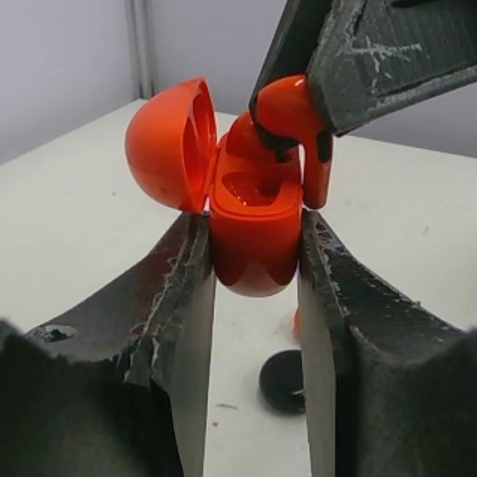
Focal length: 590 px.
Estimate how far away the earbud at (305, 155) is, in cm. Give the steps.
Real size ≈ 2.9 cm
Edges: (272, 81), (325, 198)
Size in the image = √((325 − 272)² + (198 − 81)²) = 128 px
Depth = focal length × real size ÷ size in the image = 590 × 2.9 ÷ 128 = 13.4 cm
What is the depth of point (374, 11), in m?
0.130
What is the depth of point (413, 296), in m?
0.507
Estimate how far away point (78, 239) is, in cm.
60.1
